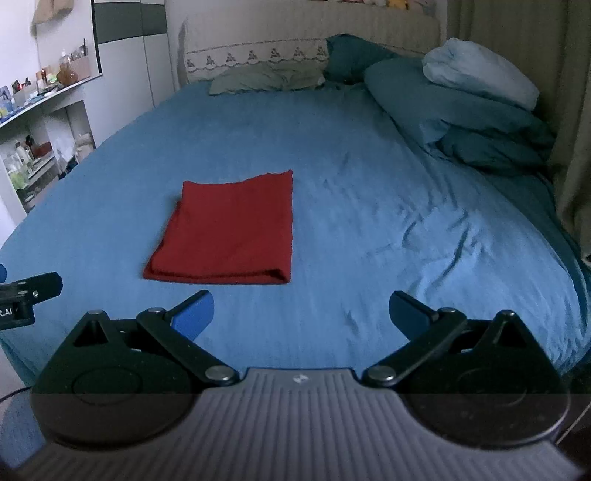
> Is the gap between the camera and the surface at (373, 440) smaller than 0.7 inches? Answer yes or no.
no
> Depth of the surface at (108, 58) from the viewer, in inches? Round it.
approx. 39 inches
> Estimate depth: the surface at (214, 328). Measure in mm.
approx. 332 millimetres
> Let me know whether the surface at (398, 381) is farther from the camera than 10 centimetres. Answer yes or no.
no
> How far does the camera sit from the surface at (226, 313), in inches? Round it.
approx. 14 inches
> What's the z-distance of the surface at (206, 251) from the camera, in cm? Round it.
approx. 43 centimetres
